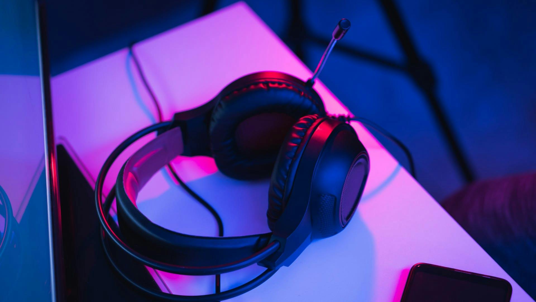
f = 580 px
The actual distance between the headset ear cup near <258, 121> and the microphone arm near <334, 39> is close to 0.101 metres.
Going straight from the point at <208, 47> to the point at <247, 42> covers 0.048 metres.
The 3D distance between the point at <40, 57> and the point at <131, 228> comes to 0.235 metres.
